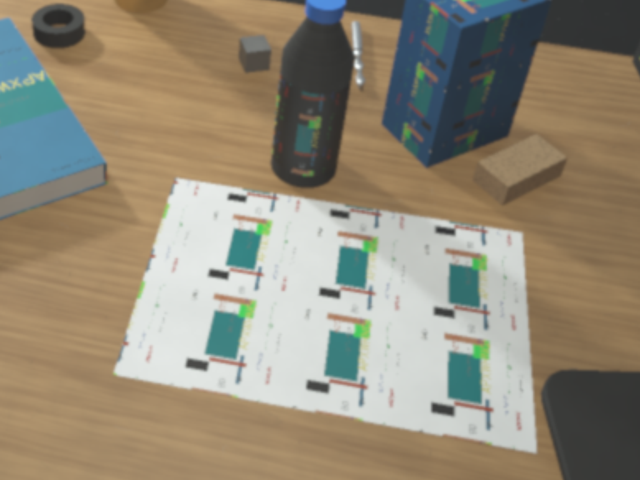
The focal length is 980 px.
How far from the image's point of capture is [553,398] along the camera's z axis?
730mm

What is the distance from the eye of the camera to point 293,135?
82.1 cm

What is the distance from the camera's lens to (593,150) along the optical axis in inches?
36.95

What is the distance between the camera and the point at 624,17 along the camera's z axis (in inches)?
101.68

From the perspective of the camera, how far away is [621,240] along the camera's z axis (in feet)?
2.825

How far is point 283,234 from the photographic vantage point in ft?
2.691

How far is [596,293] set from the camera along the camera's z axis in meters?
0.817

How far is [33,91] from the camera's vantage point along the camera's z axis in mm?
871

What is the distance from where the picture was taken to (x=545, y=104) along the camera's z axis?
979 millimetres
